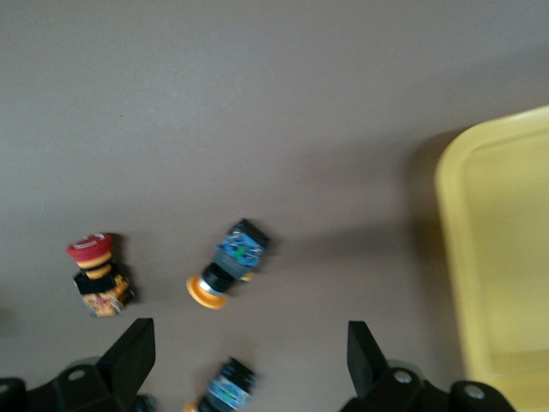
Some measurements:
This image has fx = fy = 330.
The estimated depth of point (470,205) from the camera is 0.274 m.
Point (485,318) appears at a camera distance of 0.297 m.
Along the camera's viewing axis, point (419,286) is 0.300 m out.
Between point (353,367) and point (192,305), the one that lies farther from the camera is point (192,305).
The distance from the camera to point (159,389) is 0.371 m.
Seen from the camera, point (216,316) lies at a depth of 0.337 m.
